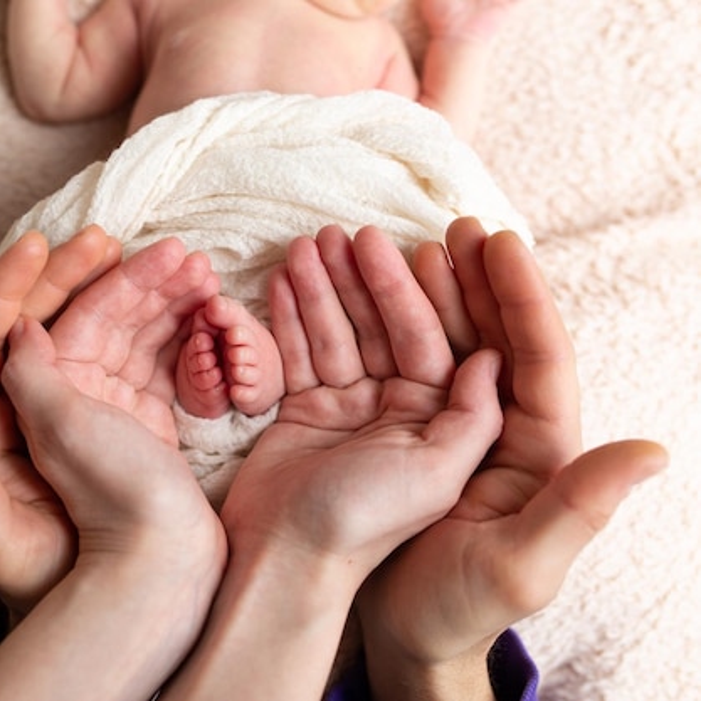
What's the distance from my viewpoint to the textured blanket at (273, 202) in mm?
Seen from the camera, the textured blanket at (273, 202) lies at a depth of 725 millimetres.
